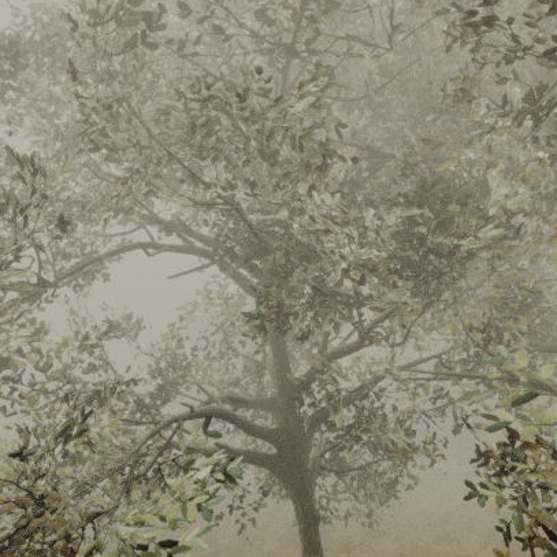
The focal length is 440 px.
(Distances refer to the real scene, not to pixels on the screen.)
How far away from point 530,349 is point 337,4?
6.13 meters

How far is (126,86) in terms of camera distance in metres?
4.87

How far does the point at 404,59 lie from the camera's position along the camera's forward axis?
30.5ft

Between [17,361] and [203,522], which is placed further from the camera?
[203,522]

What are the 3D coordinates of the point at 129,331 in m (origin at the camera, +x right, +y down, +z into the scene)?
(-3.85, 1.36, 11.03)

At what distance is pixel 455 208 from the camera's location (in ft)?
20.3

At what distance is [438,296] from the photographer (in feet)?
21.9

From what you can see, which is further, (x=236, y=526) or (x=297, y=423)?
(x=236, y=526)

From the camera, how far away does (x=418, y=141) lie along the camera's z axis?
28.8 ft

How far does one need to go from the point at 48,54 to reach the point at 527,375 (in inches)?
337

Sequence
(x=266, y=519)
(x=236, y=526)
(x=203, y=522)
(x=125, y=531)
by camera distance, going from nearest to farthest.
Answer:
(x=125, y=531), (x=236, y=526), (x=266, y=519), (x=203, y=522)

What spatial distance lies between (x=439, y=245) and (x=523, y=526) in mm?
3508

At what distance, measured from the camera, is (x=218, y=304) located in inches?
516

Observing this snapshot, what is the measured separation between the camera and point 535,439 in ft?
15.2

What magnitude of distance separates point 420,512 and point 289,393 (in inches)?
511

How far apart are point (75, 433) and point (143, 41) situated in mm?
4660

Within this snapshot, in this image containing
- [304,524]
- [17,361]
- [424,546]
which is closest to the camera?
[17,361]

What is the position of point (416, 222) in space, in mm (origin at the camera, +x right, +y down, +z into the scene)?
(2057, -855, 6725)

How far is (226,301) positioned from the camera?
12952 millimetres

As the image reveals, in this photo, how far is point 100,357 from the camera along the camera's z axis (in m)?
8.54

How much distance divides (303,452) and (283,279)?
11.4ft

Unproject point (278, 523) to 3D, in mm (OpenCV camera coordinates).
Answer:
(-83, 11325, 20693)

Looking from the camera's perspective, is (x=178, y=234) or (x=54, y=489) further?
(x=178, y=234)
